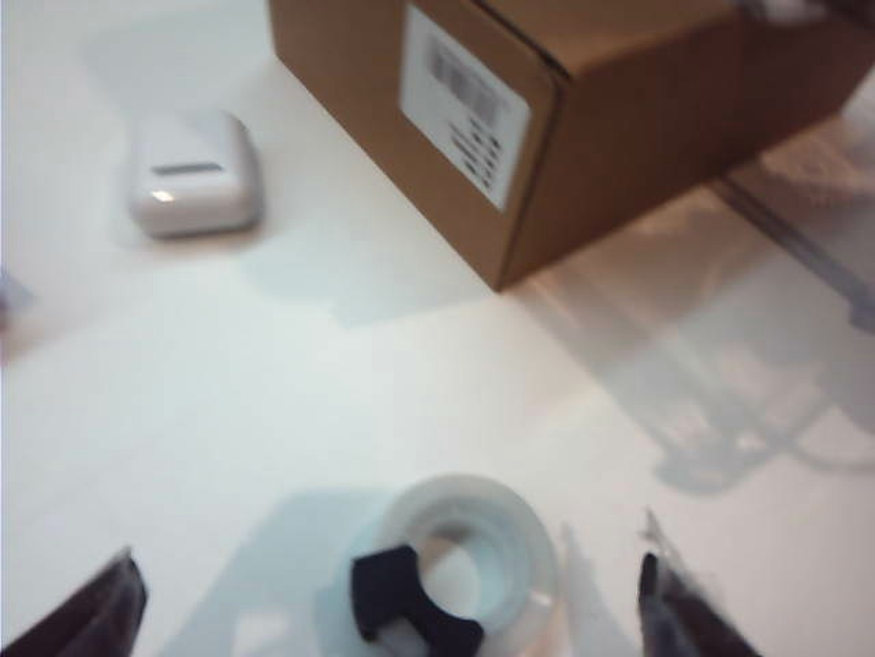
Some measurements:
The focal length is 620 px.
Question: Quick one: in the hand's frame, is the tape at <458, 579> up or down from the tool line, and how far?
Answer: down: 6.0 cm

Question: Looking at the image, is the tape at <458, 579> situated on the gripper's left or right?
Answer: right

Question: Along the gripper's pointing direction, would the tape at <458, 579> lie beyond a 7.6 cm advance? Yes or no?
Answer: no

